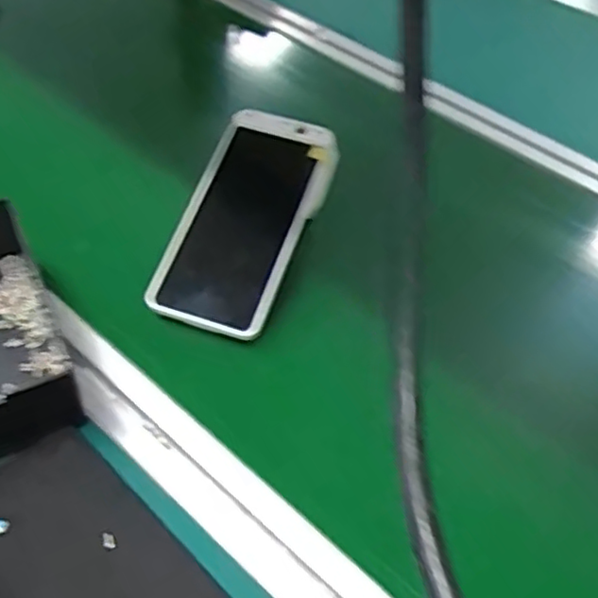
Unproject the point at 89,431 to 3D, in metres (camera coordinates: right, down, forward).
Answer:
(-0.125, 0.079, 0.401)

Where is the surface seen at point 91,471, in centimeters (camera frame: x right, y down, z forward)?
(-11.8, 9.8, 38.2)

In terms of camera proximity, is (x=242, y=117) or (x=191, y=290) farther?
(x=242, y=117)

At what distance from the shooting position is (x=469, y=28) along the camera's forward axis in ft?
2.581

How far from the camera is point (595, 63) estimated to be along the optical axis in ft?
3.057

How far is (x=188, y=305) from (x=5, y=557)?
187 mm

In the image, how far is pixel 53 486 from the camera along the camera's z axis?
0.374m

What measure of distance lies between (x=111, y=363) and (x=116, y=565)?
13.1 cm

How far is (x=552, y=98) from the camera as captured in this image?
946mm

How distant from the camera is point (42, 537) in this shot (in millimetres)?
358

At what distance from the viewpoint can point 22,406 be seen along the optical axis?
36.2 cm

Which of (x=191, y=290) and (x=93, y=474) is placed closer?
(x=93, y=474)

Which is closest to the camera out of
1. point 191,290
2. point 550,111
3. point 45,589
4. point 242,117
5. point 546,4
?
point 45,589

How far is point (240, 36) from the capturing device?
99.2 centimetres

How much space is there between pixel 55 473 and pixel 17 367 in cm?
8.0

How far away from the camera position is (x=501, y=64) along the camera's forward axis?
858 mm

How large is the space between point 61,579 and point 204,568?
7.3cm

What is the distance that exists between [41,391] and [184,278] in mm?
145

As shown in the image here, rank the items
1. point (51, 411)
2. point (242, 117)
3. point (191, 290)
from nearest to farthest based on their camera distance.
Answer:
point (51, 411) → point (191, 290) → point (242, 117)

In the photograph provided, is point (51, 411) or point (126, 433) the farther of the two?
point (126, 433)

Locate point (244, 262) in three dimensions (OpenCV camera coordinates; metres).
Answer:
(-0.038, -0.025, 0.467)

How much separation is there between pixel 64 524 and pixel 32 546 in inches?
0.73

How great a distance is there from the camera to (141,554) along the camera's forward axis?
0.355 meters
